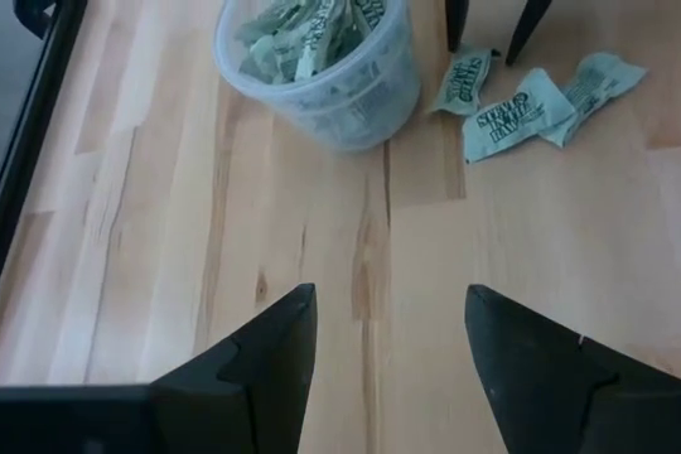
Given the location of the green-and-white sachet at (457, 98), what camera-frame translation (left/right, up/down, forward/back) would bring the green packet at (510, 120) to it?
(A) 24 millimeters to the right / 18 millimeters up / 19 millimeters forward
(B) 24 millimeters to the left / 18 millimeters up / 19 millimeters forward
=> B
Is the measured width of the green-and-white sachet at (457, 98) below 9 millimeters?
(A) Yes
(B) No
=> B
